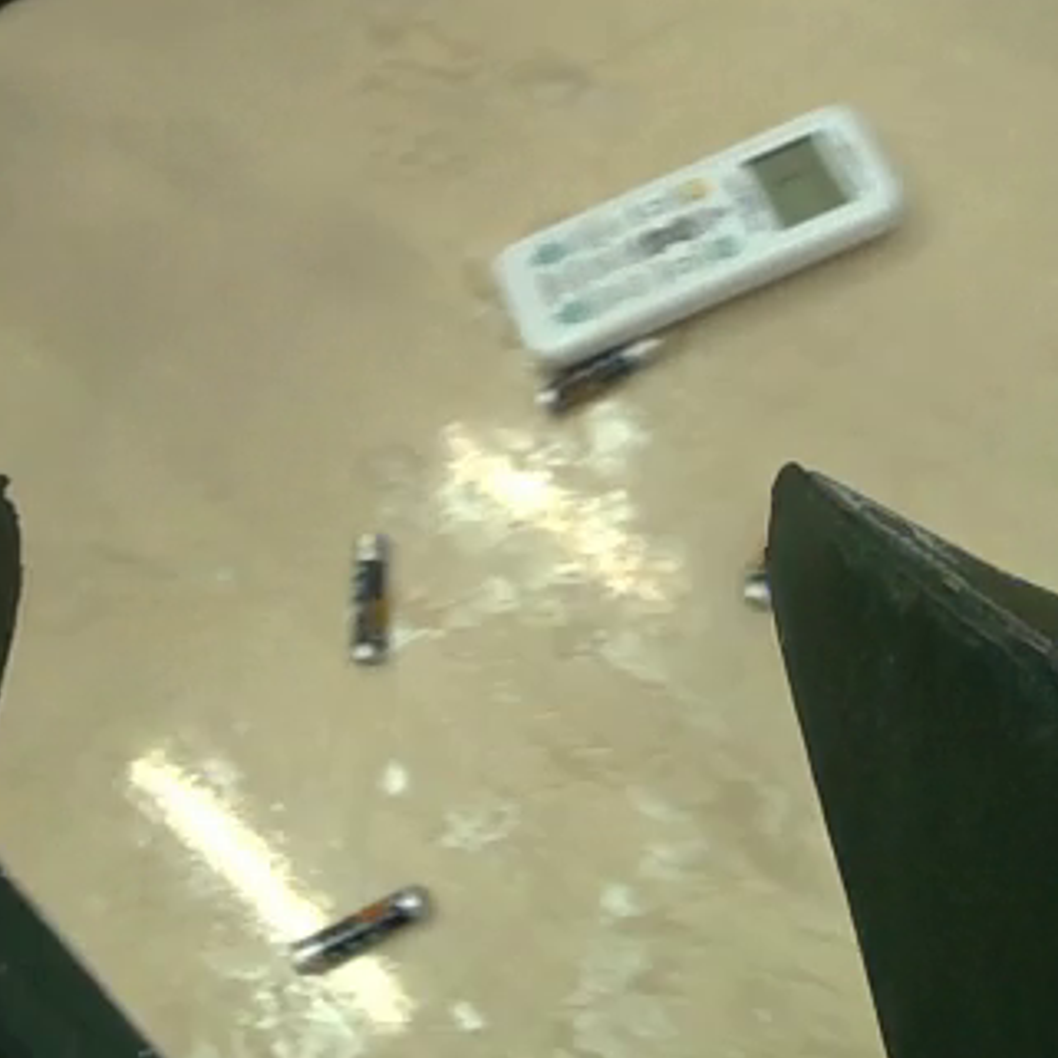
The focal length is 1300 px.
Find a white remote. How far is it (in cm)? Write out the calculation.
Pixel: (795, 192)
Opposite edges: (515, 315), (881, 158)
Span in pixels = √((881 - 515)² + (315 - 158)²) = 398 px
Actual span ≈ 12.9 cm
Distance = focal length · actual span / span in pixels = 1300 · 12.9 / 398 = 42.1 cm
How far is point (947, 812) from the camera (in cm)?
10.0
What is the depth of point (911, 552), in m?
0.11
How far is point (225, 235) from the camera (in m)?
0.53
